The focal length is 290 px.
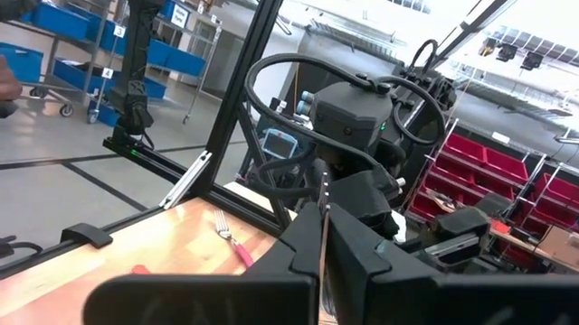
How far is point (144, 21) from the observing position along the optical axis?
2.042 feet

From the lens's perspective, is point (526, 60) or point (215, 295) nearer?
point (215, 295)

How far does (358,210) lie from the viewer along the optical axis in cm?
21.1

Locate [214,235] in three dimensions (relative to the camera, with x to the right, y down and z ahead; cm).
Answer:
(-14.2, 13.4, 54.3)

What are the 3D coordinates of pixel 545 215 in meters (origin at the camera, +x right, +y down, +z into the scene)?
(3.075, 0.632, 3.502)

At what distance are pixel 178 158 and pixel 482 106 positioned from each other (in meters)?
4.282

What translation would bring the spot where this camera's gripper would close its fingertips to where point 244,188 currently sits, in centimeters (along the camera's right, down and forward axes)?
(-13.8, 5.1, 69.6)

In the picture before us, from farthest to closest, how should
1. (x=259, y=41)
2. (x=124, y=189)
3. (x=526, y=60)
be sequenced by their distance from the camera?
1. (x=526, y=60)
2. (x=124, y=189)
3. (x=259, y=41)

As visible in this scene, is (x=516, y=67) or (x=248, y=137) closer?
(x=248, y=137)

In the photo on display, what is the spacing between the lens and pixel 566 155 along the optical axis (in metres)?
3.991

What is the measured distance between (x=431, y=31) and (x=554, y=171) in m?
2.326

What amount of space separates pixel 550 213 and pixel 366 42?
11.045 ft

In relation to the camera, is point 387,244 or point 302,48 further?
point 302,48

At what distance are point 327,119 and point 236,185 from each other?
23.38 inches

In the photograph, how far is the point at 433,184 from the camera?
3706mm

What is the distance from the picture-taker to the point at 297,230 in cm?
8.0

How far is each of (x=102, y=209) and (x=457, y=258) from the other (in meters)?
2.111

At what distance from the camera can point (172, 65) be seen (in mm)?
3657

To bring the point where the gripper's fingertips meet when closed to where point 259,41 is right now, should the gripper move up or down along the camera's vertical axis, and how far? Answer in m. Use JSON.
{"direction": "up", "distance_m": 0.261}

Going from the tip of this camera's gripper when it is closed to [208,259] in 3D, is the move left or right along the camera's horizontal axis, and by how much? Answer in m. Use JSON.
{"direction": "left", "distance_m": 0.144}

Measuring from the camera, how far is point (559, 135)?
403.9 cm

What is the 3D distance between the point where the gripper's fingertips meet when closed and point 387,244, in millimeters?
40

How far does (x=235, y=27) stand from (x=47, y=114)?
2.788m

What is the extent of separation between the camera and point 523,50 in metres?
3.468

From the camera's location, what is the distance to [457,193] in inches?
141.46

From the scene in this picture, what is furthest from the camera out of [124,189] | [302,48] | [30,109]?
[302,48]

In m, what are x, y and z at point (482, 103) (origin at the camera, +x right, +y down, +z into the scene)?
(2.841, -0.887, 4.313)
